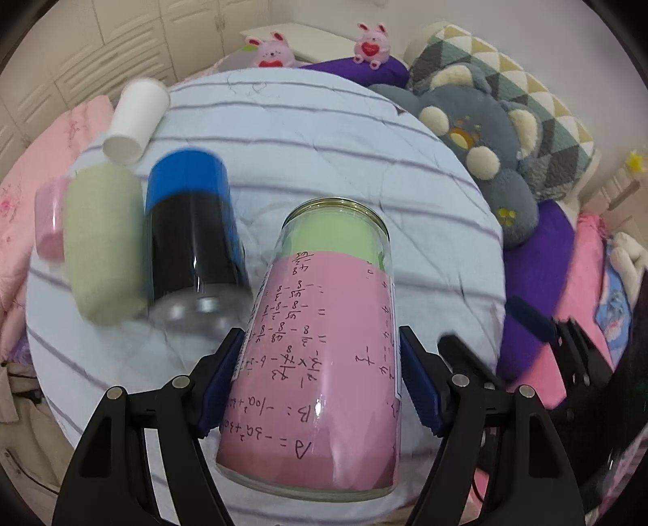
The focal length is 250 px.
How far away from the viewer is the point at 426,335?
164 mm

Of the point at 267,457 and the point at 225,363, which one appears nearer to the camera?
the point at 267,457

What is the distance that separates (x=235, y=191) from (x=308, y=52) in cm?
108.3

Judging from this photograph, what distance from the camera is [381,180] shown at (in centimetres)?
21.3

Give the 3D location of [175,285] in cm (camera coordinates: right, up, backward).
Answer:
(-7.0, -0.9, -10.8)

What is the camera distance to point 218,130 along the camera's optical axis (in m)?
0.226

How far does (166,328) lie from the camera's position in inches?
5.98

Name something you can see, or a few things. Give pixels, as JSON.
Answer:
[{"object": "glass cup", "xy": [320, 348]}]

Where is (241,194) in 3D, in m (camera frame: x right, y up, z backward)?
(-0.065, 0.061, -0.197)

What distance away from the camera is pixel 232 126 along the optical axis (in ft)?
0.753

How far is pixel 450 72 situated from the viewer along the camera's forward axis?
49.3 centimetres

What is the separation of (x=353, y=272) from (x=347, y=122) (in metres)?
0.218

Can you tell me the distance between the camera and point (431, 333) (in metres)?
0.164

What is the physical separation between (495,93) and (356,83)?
576 mm

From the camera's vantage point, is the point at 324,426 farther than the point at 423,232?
No

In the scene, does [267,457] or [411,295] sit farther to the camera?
[411,295]

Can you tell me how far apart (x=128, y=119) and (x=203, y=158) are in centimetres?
14.6

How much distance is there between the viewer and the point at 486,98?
0.452 metres
